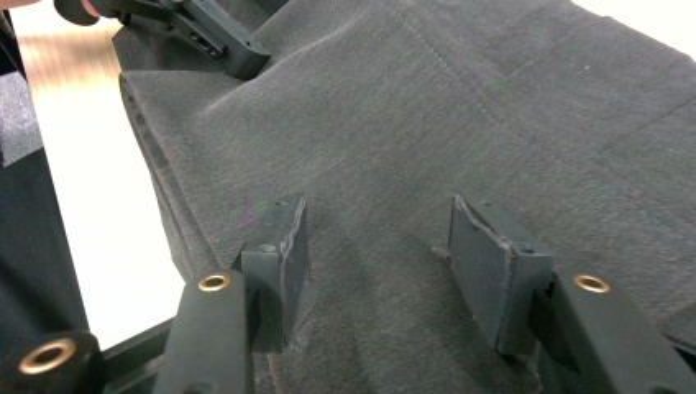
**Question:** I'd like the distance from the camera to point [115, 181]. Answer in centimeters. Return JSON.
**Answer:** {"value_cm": 18.7}

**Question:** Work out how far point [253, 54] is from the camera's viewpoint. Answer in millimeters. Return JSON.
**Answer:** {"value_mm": 199}

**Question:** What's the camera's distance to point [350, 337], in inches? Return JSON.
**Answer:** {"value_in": 5.1}

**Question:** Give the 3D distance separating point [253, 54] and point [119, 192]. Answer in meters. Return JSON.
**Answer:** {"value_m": 0.102}

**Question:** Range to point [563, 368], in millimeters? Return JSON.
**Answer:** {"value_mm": 61}

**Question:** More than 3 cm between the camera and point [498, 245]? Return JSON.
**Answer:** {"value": true}

